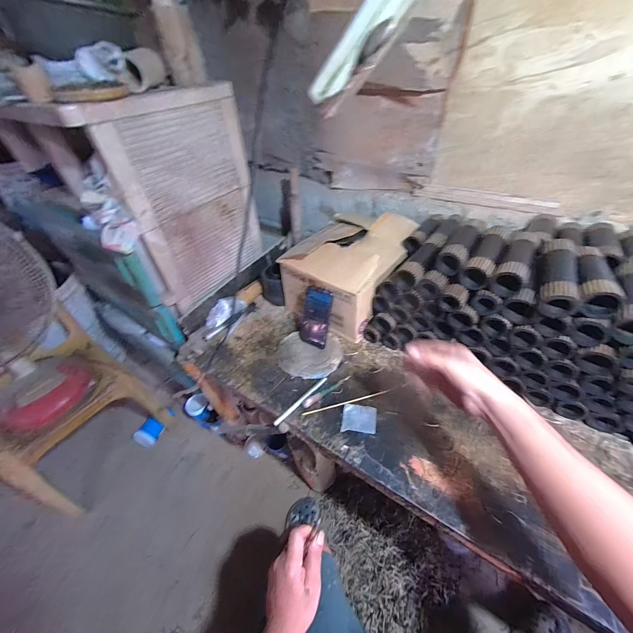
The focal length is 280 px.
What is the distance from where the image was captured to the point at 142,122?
1.838ft

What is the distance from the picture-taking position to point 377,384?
688 mm

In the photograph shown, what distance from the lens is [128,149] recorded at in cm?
55.8

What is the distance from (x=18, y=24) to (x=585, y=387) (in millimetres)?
1284

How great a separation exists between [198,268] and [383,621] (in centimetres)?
106.2

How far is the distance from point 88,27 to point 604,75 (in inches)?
39.41

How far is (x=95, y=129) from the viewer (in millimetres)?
519

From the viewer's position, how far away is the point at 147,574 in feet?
2.91

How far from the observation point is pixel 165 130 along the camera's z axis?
0.60 metres

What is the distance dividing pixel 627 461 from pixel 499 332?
0.32 meters

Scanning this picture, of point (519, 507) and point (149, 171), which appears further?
point (149, 171)

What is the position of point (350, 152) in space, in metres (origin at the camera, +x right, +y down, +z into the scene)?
(0.106, -0.518, 0.897)

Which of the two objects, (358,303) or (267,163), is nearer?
(358,303)

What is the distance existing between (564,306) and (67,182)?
1.16 meters

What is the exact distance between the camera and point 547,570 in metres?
0.43

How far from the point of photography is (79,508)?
1.02 meters

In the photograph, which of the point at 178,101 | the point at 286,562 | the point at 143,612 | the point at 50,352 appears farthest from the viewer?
the point at 50,352

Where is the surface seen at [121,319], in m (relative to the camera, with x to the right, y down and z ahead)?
(-0.779, 0.012, 1.132)

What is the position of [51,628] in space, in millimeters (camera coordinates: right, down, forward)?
(-751, 883, 803)

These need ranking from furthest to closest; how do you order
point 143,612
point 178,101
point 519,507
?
point 143,612
point 178,101
point 519,507

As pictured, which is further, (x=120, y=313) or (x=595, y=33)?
(x=120, y=313)

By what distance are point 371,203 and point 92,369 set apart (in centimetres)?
107.2

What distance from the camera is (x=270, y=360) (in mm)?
753
